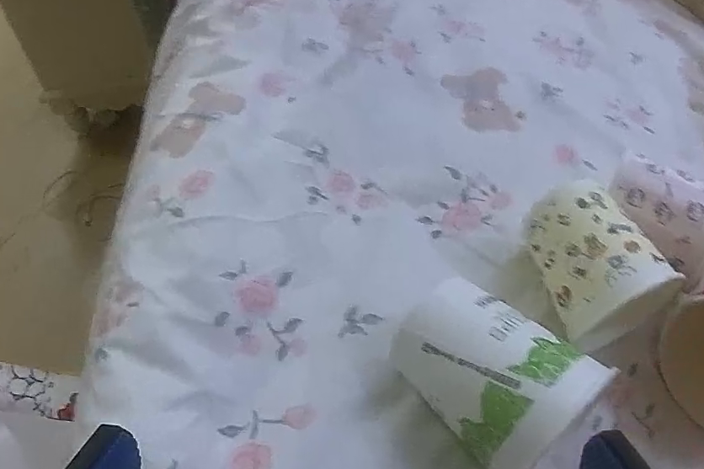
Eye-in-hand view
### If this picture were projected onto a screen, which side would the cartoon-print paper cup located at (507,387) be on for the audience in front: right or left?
Right.

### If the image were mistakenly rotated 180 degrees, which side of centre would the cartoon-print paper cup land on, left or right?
Left.

